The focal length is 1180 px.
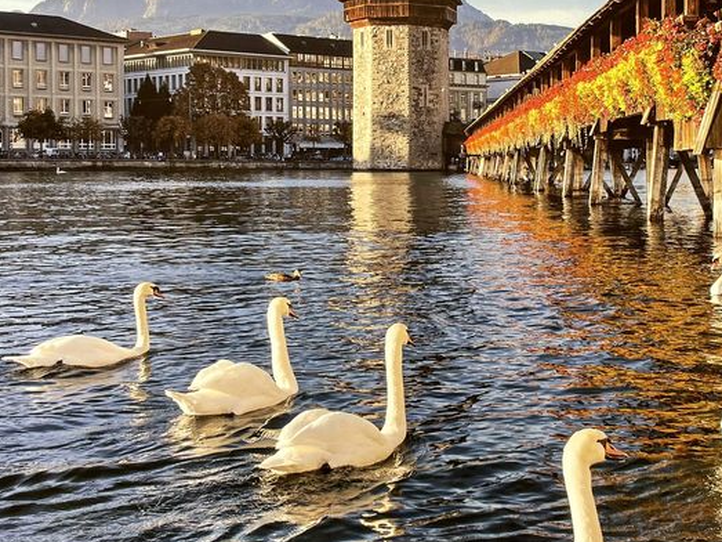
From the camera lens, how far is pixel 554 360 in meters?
11.9

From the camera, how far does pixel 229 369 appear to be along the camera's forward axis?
9.69 meters

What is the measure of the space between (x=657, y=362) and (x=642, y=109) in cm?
1662

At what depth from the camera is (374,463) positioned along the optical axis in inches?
321

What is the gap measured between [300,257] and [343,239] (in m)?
4.85

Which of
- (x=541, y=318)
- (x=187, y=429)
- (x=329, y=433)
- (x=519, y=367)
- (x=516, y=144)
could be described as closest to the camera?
(x=329, y=433)

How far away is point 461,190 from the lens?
207 ft

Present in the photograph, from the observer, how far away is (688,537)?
6.55 metres

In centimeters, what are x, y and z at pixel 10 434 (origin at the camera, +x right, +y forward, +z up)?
(-268, 922, -125)

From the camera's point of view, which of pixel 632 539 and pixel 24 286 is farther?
pixel 24 286

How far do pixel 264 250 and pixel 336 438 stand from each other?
18515 mm

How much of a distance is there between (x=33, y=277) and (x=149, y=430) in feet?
40.0

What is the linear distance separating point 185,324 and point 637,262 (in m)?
9.50

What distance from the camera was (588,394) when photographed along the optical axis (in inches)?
403

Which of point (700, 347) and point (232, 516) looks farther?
point (700, 347)

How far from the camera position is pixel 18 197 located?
179 feet

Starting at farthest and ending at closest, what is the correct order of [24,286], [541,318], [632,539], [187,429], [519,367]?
[24,286] → [541,318] → [519,367] → [187,429] → [632,539]

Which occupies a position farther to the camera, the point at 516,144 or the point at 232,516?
the point at 516,144

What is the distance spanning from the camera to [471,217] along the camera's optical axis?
3679 centimetres

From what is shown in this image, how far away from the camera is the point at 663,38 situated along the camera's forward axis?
2194cm

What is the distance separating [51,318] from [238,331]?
9.22ft

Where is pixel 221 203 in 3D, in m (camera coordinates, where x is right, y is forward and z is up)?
(-5.72, 48.93, 2.76)

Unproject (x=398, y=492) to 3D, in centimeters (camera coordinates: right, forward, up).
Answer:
(24, 759, -142)
